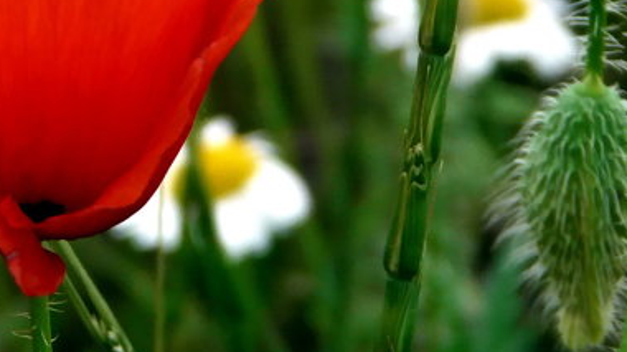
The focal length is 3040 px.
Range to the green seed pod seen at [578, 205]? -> 294mm
